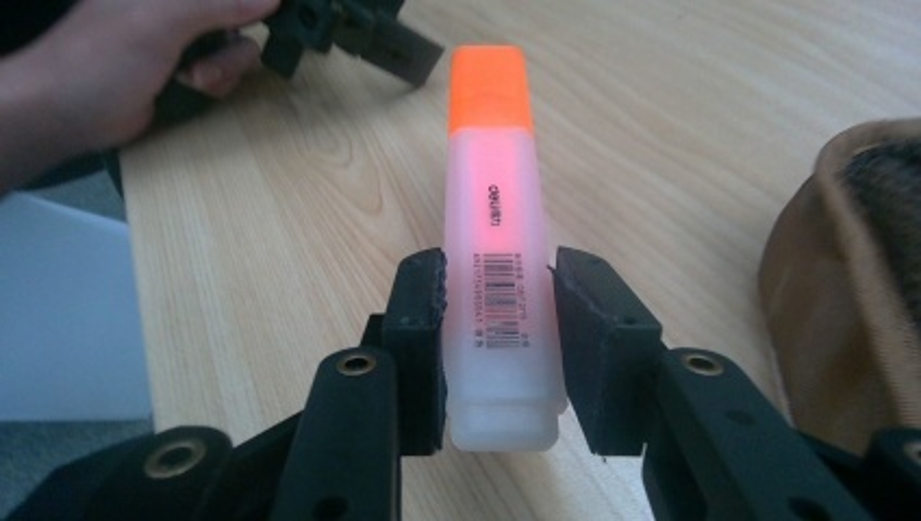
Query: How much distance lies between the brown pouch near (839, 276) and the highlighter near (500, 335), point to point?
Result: About 9.2 centimeters
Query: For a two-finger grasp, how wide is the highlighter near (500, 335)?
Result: About 2.0 centimeters
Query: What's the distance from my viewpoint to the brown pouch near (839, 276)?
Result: About 11.6 centimeters
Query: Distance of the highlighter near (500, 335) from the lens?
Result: About 8.4 centimeters
